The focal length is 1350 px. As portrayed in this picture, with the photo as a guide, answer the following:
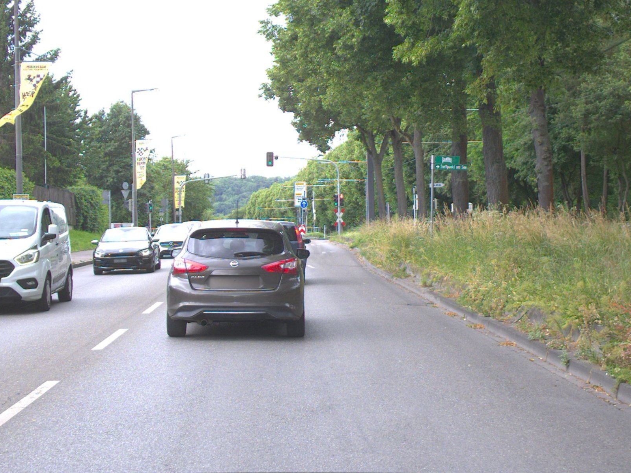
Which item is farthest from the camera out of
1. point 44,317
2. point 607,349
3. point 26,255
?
point 26,255

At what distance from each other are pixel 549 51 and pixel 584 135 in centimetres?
5088

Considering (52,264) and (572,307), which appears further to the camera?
(52,264)

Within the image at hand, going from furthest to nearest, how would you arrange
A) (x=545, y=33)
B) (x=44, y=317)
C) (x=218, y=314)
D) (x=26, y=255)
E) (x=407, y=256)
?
(x=407, y=256)
(x=545, y=33)
(x=26, y=255)
(x=44, y=317)
(x=218, y=314)

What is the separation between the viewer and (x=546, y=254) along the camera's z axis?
20.8 m

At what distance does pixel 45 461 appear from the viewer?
27.9 ft

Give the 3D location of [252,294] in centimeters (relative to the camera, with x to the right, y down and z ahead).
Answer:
(-76, 70, 1645)

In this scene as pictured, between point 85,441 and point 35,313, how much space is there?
45.5 feet

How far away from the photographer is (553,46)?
82.2 feet

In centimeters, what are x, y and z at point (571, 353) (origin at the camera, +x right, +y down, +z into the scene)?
(274, 124, 1451)

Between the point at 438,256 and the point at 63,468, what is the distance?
2218cm

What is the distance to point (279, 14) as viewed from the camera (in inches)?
1502

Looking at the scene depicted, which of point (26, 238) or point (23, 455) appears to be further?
point (26, 238)

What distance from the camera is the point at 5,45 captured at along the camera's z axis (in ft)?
246

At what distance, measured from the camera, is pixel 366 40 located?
112 feet

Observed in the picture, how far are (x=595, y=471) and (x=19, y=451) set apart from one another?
370 cm

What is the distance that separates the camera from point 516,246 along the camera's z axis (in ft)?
78.8

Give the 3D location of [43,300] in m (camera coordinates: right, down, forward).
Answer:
(-4.73, 1.10, 23.43)

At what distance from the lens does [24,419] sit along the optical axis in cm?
1029

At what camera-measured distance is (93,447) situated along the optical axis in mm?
9124

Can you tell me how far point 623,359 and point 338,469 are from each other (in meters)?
4.84

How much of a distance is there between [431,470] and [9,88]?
70209mm

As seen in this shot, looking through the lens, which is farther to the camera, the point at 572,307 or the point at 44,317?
the point at 44,317
